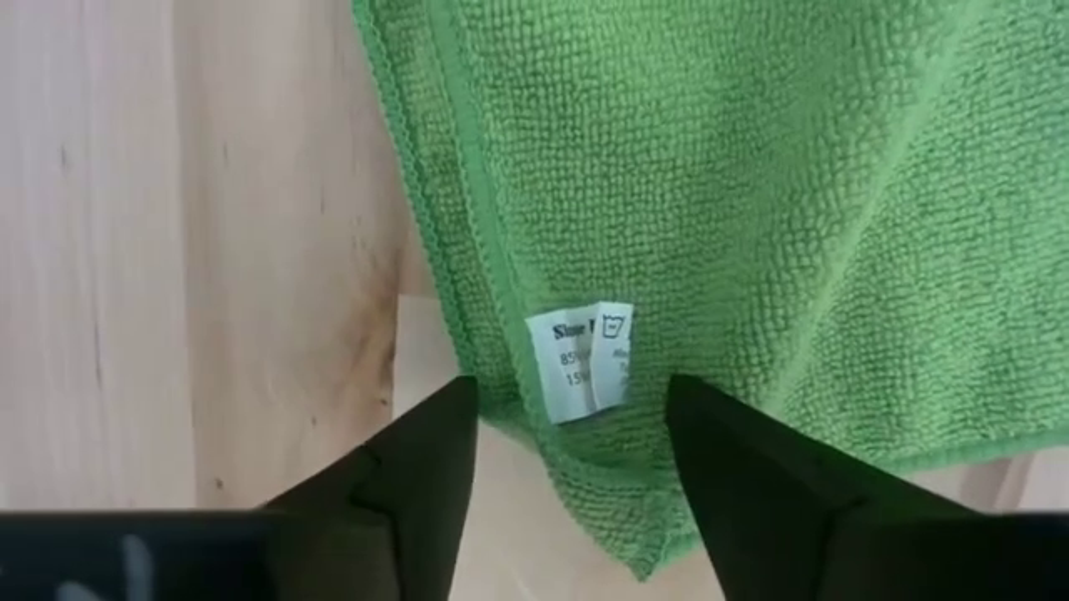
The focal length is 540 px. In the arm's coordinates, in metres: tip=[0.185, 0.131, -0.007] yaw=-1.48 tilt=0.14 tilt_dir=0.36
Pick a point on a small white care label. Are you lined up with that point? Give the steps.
Small white care label: pixel (582, 363)
Where the gripper would land: (580, 380)
Error right in the picture ≈ 0.000 m
Error up in the picture ≈ 0.004 m
Picture right, in the arm's axes = (cos(yaw), sin(yaw)) = (cos(-1.48), sin(-1.48)) = (0.091, -0.996)
Picture up, in the arm's axes = (-sin(yaw), cos(yaw)) = (0.996, 0.091)
Move = error right × picture right + error up × picture up = 0.000 × (0.091, -0.996) + 0.004 × (0.996, 0.091) = (0.004, 0.000) m
Target = tip + move = (0.185, 0.131) + (0.004, 0.000) = (0.189, 0.131) m
Length of the move = √(0.004² + 0.000²) = 0.004 m
Lined up (within 0.02 m)? 0.004 < 0.02, so yes
